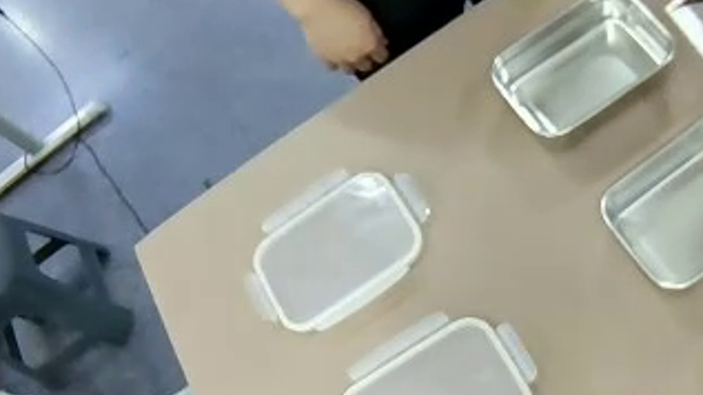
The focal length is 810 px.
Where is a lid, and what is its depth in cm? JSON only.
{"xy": [344, 242], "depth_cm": 91.2}
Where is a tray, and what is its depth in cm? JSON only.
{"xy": [606, 47], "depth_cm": 89.3}
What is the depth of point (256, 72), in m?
2.213
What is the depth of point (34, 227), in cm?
193.1
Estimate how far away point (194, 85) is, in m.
2.275
